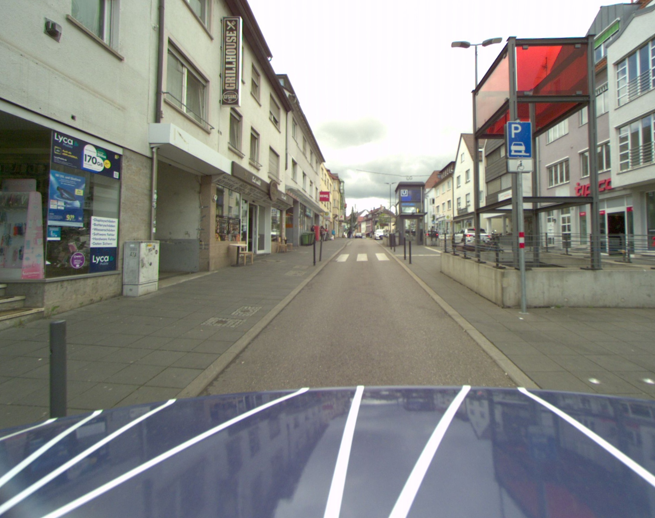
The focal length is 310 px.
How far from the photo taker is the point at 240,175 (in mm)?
10753

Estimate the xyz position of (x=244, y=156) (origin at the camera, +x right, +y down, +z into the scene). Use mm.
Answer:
(-3243, -4070, 12573)

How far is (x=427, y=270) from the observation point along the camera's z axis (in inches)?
440

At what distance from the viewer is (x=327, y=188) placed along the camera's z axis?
133 ft

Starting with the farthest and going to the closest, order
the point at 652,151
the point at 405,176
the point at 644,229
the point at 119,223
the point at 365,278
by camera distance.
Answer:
the point at 405,176 → the point at 644,229 → the point at 652,151 → the point at 365,278 → the point at 119,223

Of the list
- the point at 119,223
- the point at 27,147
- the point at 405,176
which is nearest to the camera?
the point at 119,223

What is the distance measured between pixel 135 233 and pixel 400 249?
1745 cm

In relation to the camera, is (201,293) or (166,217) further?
(166,217)

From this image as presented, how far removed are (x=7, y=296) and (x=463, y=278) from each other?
831 cm

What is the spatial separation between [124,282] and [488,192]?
32.1 metres

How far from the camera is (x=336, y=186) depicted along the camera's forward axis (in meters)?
50.6

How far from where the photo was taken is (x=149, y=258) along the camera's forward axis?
6922mm

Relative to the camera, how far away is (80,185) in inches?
271

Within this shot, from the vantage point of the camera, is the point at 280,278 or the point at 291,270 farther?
the point at 291,270

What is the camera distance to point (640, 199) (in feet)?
41.0

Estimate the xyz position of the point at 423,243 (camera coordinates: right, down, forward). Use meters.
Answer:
(7.25, -1.14, 22.77)

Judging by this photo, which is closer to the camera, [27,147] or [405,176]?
[27,147]

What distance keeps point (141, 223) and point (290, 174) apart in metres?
14.2

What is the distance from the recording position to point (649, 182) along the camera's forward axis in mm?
11248

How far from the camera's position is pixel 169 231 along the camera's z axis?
10196 mm

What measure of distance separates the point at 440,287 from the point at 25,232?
8.23 m

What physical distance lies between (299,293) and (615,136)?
16.0m

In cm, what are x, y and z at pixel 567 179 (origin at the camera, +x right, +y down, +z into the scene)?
(1667, -544, 1968)
